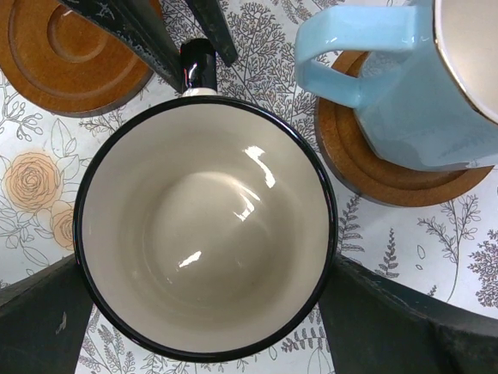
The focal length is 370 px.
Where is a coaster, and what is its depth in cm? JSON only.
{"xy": [396, 185], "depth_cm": 21.6}
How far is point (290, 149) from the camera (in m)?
0.129
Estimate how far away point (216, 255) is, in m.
0.145
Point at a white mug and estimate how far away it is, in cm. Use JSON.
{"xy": [206, 211], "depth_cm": 14.7}
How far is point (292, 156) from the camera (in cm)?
13.0
